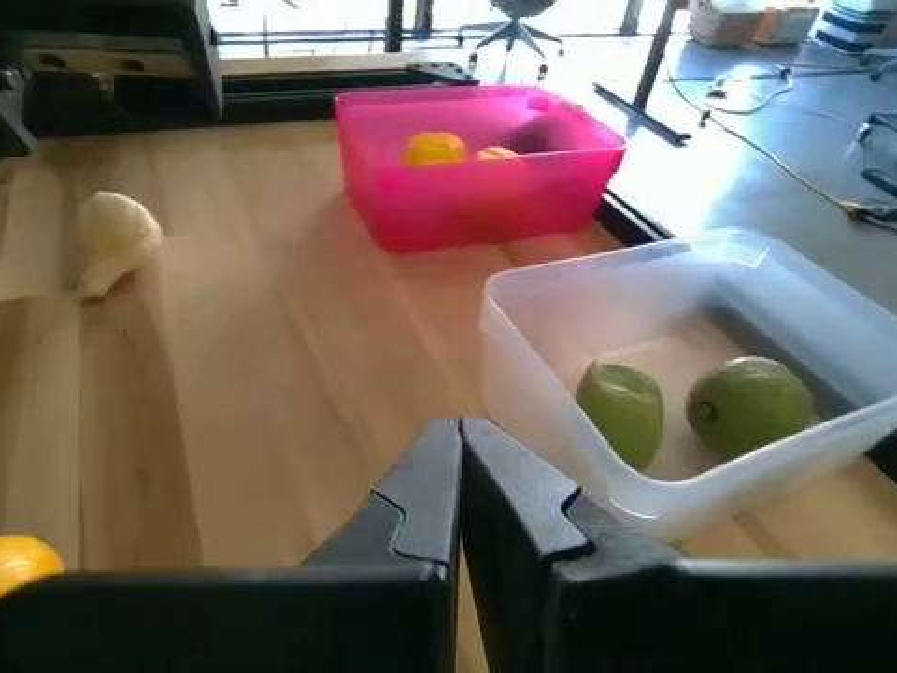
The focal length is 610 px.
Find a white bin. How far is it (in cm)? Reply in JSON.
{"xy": [666, 307], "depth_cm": 35.0}
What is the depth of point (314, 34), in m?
3.13
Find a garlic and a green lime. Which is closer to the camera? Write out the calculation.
Garlic: pixel (118, 225), depth: about 34.5 cm
Green lime: pixel (619, 399), depth: about 26.5 cm
Depths: 26.5 < 34.5
Answer: green lime
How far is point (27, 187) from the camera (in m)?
0.43
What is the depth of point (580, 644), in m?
0.05
